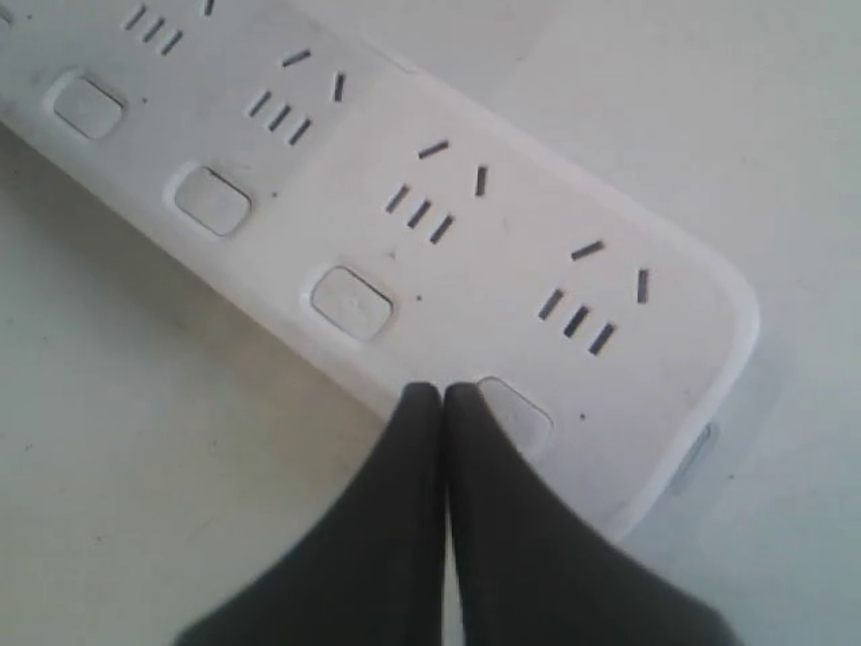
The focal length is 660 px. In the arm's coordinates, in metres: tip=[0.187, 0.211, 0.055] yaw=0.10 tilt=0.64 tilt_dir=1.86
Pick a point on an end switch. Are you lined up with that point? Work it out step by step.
End switch: pixel (518, 416)
Going straight down, the gripper lands at: (446, 469)
Gap right in the image ≈ 0.017 m
Gap up in the image ≈ 0.009 m
Image right, in the arm's axes = (cos(yaw), sin(yaw)) = (cos(0.10), sin(0.10)) = (0.995, 0.100)
Image up, in the arm's axes = (-sin(yaw), cos(yaw)) = (-0.100, 0.995)
Move = gap right · image right + gap up · image up = 0.017 · (0.995, 0.100) + 0.009 · (-0.100, 0.995) = (0.016, 0.011) m
New position = tip + move = (0.187, 0.211) + (0.016, 0.011) = (0.203, 0.222) m
Length of the move = √(0.016² + 0.011²) = 0.019 m
Lined up (within 0.02 m)? 0.019 < 0.02, so yes
